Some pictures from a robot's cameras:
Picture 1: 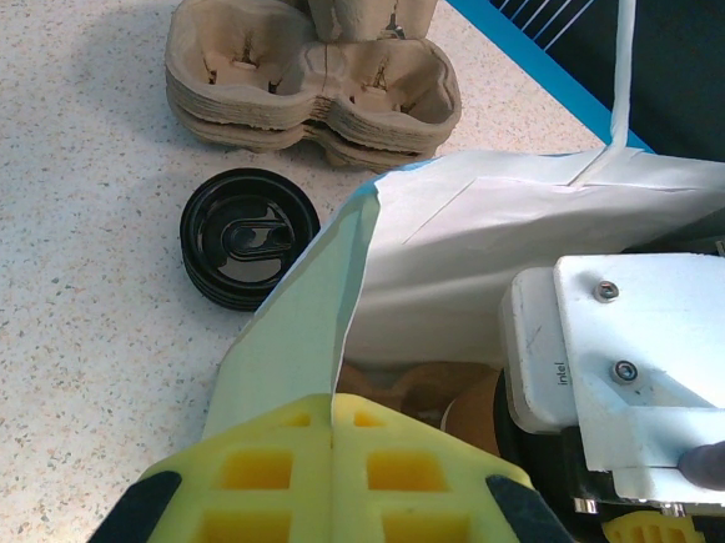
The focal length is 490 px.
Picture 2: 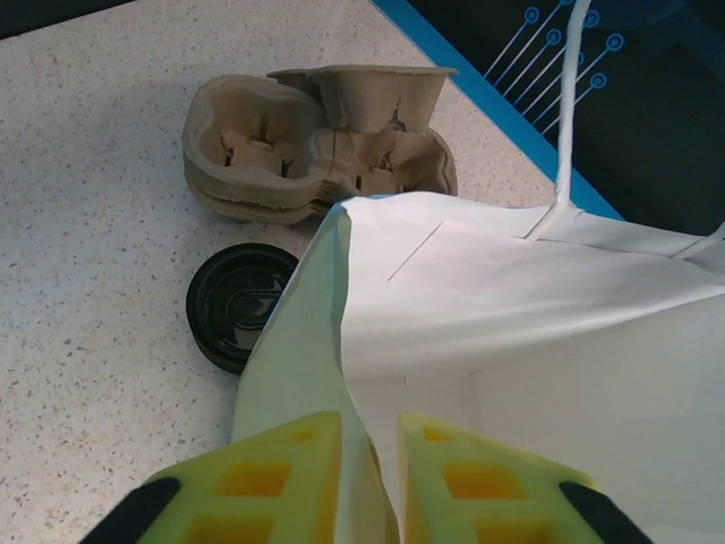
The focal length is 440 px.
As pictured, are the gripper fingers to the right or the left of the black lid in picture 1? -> right
